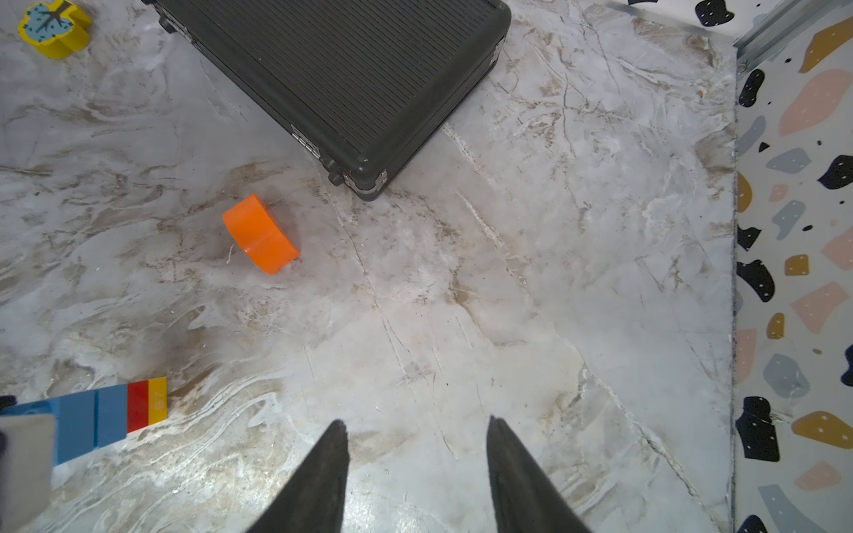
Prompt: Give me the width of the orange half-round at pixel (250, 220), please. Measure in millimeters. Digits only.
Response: 34

